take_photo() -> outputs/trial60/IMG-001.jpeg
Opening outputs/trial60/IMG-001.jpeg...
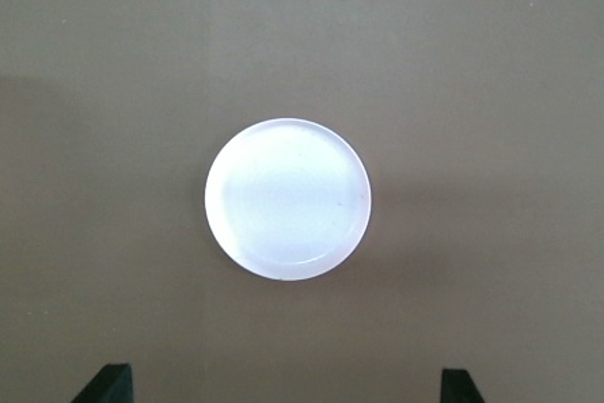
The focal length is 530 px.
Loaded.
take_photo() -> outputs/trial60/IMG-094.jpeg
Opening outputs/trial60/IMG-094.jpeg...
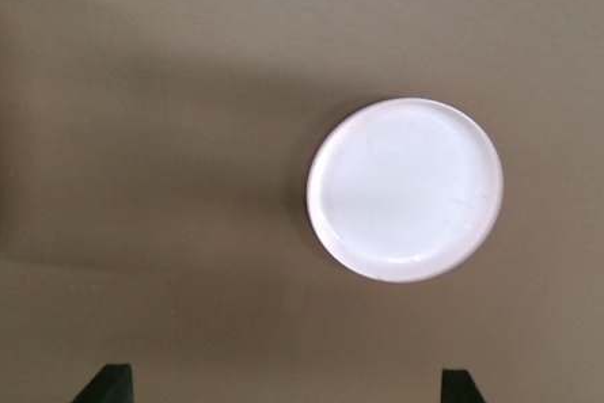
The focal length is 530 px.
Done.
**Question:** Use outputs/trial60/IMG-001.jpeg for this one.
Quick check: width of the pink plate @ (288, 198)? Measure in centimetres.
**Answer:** approximately 18.7 centimetres

